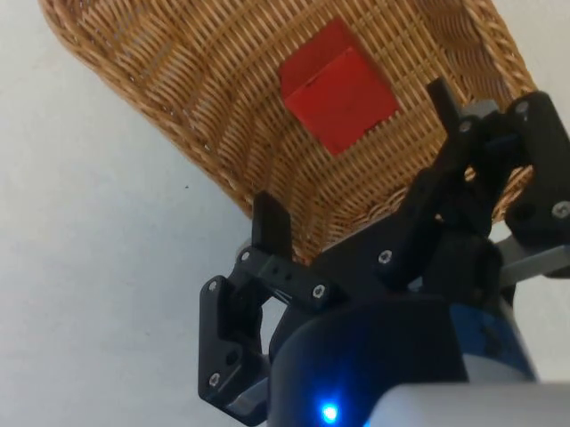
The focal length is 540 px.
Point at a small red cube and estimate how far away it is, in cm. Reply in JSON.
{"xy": [335, 89], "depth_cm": 30.4}
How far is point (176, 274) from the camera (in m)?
0.479
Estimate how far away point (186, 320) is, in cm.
51.9
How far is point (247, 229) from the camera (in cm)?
45.3
